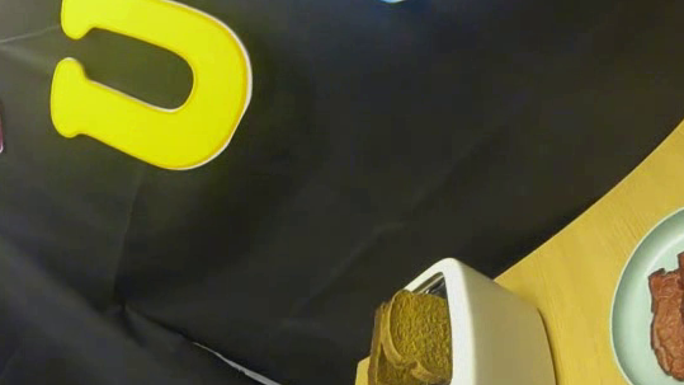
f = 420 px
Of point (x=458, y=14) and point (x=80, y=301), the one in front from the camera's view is point (x=458, y=14).
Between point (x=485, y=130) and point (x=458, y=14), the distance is 5 inches.
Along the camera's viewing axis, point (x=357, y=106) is 17 inches out.
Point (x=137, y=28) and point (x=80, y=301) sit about 28 inches from each other.
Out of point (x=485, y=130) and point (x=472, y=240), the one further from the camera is point (x=472, y=240).
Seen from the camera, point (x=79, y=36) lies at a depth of 16 inches.
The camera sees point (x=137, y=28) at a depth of 16 inches.
